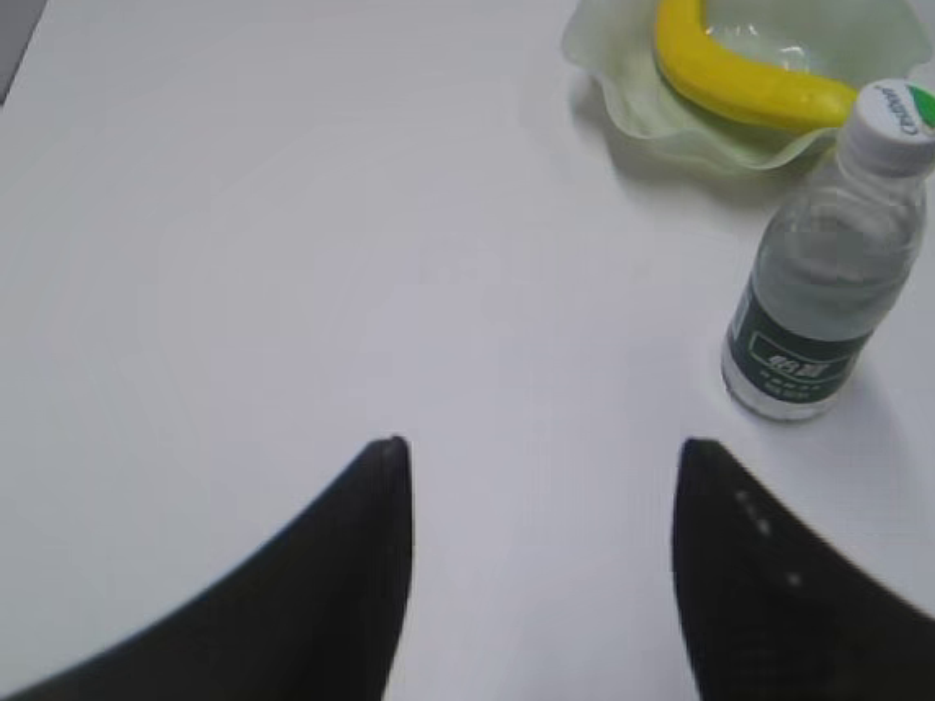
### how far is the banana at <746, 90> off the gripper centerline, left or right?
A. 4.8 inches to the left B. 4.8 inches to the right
B

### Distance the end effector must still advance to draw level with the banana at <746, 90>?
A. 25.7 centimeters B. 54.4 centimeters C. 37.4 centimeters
C

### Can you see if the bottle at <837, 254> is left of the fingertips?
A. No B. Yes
A

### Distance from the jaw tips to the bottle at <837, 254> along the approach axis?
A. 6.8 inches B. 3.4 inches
A

